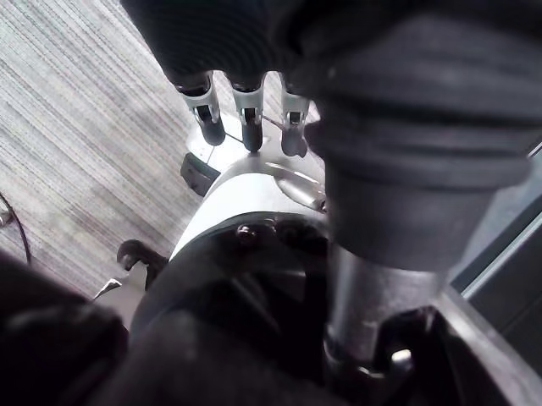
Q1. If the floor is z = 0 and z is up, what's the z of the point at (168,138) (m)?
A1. 0.000 m

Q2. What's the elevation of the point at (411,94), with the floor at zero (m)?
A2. 0.572 m

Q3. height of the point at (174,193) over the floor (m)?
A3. 0.000 m

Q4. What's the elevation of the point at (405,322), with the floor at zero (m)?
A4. 0.563 m

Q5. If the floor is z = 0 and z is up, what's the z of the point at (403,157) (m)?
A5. 0.569 m

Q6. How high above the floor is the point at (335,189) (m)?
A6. 0.555 m

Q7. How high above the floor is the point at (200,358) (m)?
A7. 0.563 m

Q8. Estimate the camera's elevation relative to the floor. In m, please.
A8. 0.621 m

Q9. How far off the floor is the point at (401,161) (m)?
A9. 0.569 m

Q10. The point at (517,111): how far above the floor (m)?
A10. 0.576 m

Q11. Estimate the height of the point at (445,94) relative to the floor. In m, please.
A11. 0.574 m

